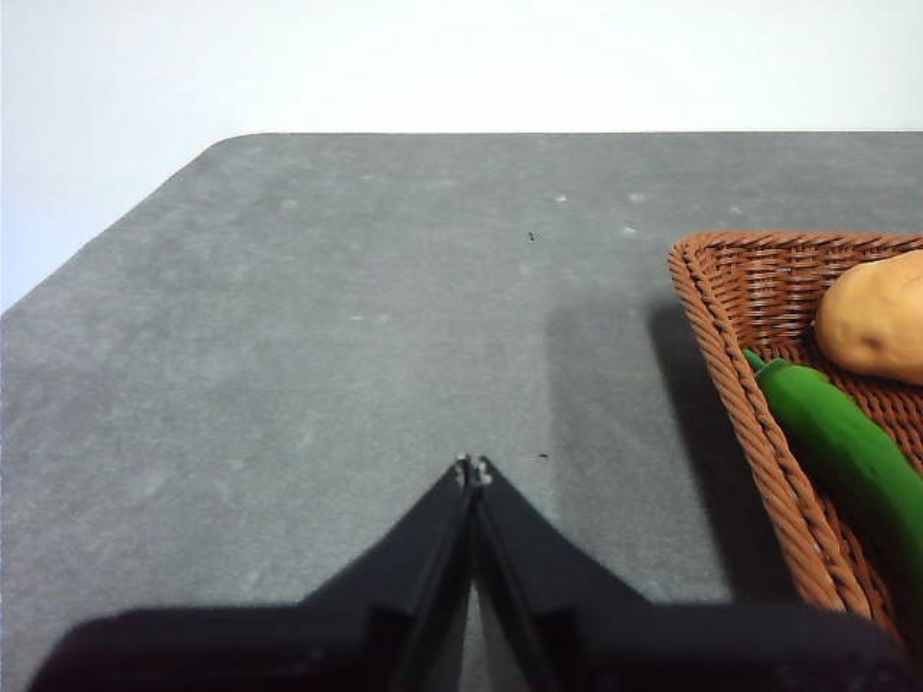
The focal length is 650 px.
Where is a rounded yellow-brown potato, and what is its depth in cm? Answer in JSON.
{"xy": [874, 319], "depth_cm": 30.5}
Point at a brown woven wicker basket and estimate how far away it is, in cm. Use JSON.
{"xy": [749, 405], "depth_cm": 23.8}
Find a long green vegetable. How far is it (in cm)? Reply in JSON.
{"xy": [850, 462], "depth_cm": 25.3}
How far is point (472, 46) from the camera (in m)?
0.679
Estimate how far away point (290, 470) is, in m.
0.299
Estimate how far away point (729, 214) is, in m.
0.536
